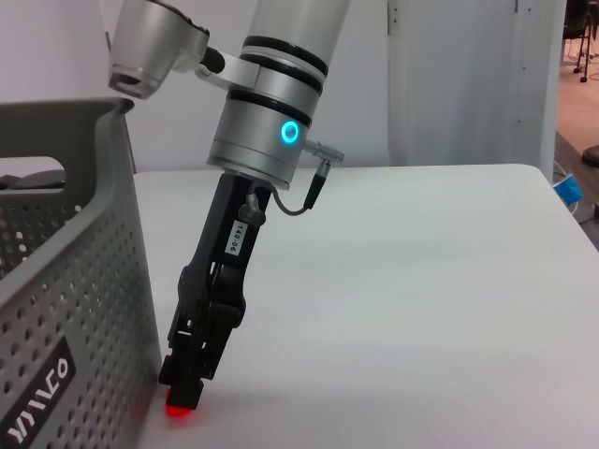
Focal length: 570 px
Q1. Tell me: pixel (561,427) or pixel (431,21), which is nearer the camera?
A1. That's pixel (561,427).

Q2. Does the camera see pixel (379,100) from a shorter distance than pixel (64,199)?
A2. No.

Q3. Depth to pixel (188,371), please.
A3. I'd say 35.4 cm.

Q4. How distant is pixel (188,371) from pixel (124,354)?
A4. Looks like 4.5 cm.

Q5. Find the depth of pixel (551,21).
A5. Estimated at 149.6 cm.

Q6. So how far away from us is pixel (124,354) in this picture?
A6. Around 32.6 cm.

Q7. Judging from the image, how far is pixel (431,21) from pixel (561,427)?
A7. I get 63.7 cm.

